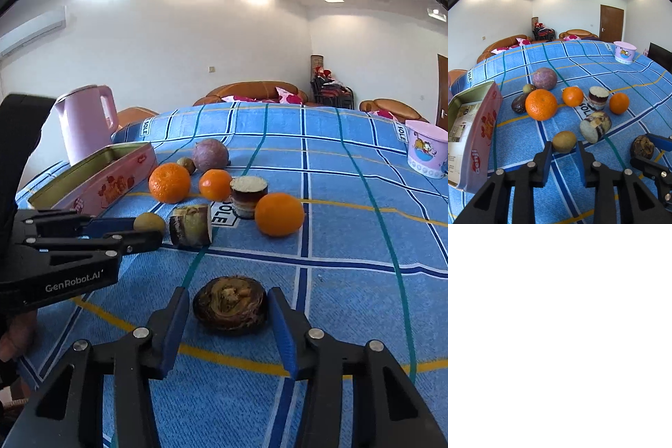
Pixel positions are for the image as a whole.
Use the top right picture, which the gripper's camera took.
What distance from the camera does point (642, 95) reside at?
195 mm

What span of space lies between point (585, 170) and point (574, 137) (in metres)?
0.048

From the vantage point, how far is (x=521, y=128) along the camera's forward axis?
5.87 inches

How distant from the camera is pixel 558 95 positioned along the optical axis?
199mm

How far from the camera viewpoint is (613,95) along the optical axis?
15.5 centimetres

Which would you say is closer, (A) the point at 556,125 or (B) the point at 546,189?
(B) the point at 546,189

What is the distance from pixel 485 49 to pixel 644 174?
2919 mm

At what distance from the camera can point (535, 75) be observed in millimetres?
188

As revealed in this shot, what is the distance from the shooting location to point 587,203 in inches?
2.94

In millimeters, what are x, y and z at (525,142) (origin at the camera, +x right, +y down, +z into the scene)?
(-46, 40, 132)

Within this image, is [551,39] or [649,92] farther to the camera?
[551,39]

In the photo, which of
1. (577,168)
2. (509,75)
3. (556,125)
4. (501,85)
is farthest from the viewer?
(509,75)

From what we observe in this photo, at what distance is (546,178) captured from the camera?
7.6cm

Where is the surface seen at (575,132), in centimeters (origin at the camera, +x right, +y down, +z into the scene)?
(2.1, 2.8, 14.1)

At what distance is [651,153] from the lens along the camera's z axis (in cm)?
8.7

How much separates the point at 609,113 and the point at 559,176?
4.92 inches

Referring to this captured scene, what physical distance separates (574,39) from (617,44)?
3099 mm

